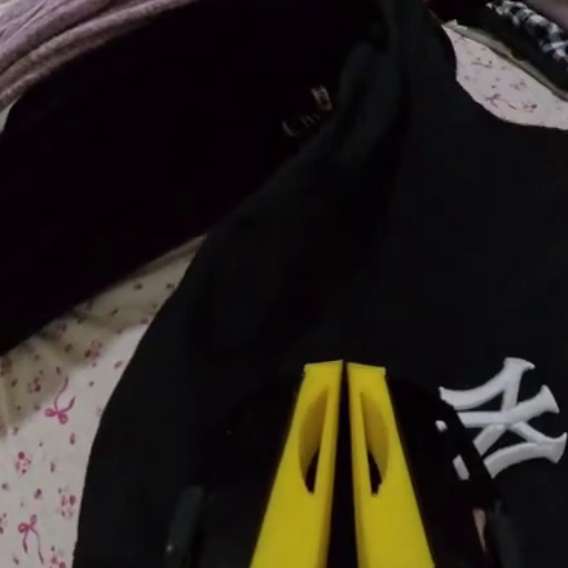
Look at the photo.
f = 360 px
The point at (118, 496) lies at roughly 144 mm from the camera.
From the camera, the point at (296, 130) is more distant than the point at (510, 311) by 63 mm.
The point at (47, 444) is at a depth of 198 mm.
